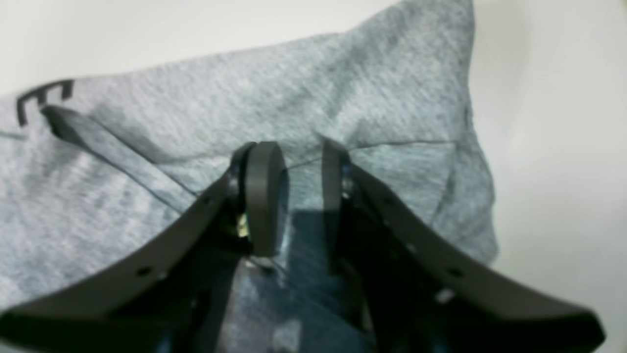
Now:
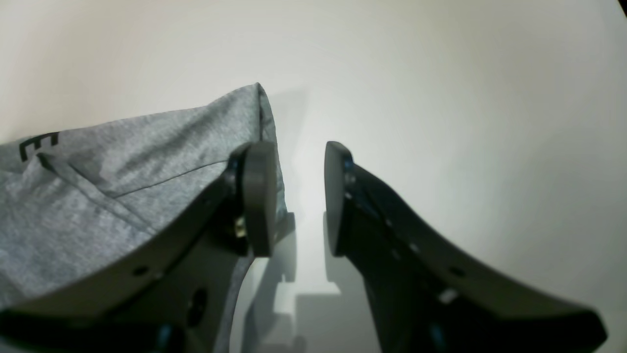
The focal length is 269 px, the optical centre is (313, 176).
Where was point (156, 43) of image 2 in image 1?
out of view
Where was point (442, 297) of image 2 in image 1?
on the gripper
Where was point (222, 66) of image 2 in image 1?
out of view
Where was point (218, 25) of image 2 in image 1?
out of view
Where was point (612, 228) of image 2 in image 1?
out of view
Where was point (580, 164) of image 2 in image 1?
out of view
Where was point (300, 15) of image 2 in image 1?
out of view
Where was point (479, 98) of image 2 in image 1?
out of view
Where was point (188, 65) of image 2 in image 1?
out of view
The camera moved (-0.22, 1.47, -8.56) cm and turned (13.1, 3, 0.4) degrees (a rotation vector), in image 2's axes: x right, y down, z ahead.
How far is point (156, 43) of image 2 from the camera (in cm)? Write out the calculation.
Same point in image 1: out of view, so can't triangulate
Depth by eye ~ 21.7 cm
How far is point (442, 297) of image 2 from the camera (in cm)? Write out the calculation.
Same point in image 1: it moves with the camera, so can't triangulate
Depth by eye ~ 5.0 cm
